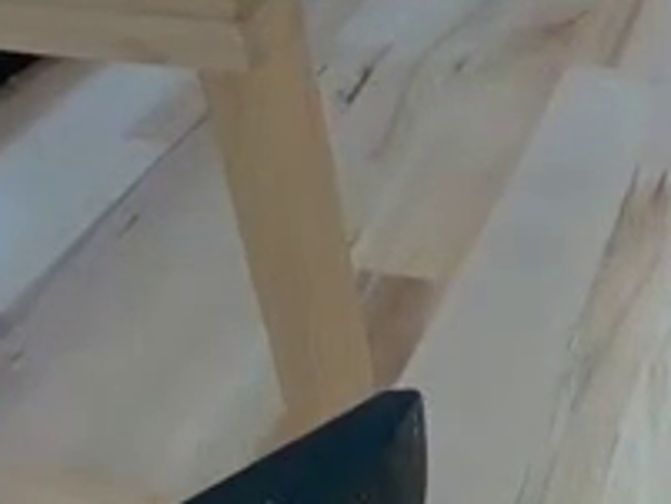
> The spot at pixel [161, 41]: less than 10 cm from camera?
nope
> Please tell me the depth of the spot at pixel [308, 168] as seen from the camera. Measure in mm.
194 mm
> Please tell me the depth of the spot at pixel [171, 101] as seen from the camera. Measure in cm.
47.9 cm
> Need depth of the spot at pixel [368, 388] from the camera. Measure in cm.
21.9 cm
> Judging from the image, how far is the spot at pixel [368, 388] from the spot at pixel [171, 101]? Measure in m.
0.284 m
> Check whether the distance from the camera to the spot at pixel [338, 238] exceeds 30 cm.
nope
